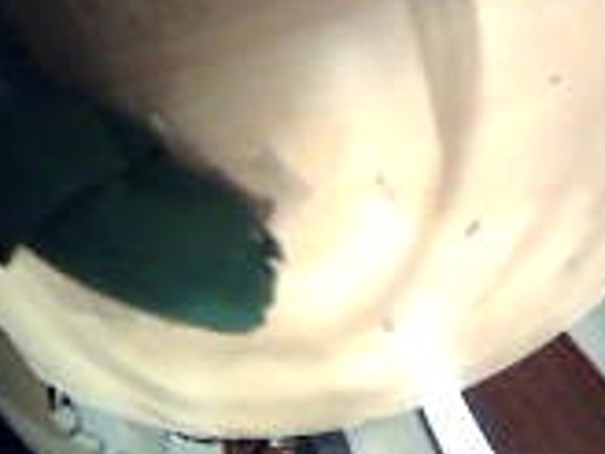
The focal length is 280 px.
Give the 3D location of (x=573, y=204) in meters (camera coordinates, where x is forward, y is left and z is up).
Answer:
(0.087, -0.114, -0.003)

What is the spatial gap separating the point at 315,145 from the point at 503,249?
89 mm

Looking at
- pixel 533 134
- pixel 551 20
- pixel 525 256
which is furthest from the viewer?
pixel 525 256

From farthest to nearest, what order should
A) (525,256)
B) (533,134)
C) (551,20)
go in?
1. (525,256)
2. (533,134)
3. (551,20)

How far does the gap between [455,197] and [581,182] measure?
6.8cm

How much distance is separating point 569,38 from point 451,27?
4.3 cm

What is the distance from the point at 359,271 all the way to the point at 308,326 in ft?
0.122

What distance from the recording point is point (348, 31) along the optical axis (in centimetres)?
4.3

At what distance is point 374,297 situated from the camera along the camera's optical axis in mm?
104

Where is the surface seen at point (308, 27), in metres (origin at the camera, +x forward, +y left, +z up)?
(0.043, 0.001, 0.035)

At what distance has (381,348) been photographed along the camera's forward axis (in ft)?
0.455

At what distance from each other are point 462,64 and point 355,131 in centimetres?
3.0

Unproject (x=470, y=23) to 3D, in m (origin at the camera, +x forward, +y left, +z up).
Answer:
(0.040, -0.035, 0.041)

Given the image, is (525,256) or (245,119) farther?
(525,256)

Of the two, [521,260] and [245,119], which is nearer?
[245,119]

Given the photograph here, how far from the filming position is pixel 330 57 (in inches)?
1.84

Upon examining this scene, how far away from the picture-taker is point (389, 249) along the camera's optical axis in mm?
86

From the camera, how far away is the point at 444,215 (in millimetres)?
79

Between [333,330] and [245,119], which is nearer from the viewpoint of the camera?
[245,119]

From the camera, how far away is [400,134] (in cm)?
5.9

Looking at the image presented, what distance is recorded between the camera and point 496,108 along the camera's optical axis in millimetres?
55

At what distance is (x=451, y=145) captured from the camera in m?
0.062

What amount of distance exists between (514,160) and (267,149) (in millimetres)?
71
